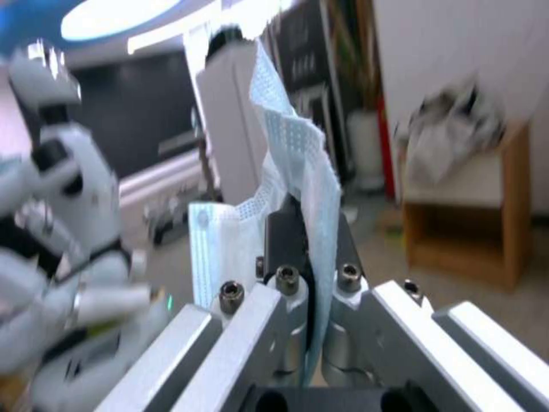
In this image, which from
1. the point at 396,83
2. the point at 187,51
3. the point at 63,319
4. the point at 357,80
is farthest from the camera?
the point at 187,51

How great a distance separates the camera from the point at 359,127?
208.5cm

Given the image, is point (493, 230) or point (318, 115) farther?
point (318, 115)

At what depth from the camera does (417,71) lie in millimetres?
1582

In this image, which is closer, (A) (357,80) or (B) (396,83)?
(B) (396,83)

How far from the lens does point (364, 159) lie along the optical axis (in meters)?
2.139

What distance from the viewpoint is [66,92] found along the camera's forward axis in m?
1.019

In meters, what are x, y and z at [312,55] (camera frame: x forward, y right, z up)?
(2.309, 0.298, 0.951)

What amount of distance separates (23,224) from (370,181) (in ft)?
6.681

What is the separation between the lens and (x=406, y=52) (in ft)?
5.232

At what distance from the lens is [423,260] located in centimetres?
128.5

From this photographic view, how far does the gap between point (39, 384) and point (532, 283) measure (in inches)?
73.14

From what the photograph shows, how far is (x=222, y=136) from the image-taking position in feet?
5.913

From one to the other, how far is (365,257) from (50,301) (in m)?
1.368

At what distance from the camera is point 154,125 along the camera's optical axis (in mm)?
4793

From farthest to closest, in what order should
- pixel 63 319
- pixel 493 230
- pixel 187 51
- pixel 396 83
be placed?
pixel 187 51 > pixel 396 83 > pixel 493 230 > pixel 63 319

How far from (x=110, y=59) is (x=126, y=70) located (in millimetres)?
241

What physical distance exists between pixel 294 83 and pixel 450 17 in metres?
1.358

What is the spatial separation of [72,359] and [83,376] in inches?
5.09

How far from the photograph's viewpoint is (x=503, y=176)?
95.3cm

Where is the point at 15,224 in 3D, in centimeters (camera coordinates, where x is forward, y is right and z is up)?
(102.3, -96.9, -4.7)

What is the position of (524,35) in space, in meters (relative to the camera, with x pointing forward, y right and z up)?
(1.210, 1.072, 0.562)

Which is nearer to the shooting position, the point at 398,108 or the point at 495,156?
the point at 495,156
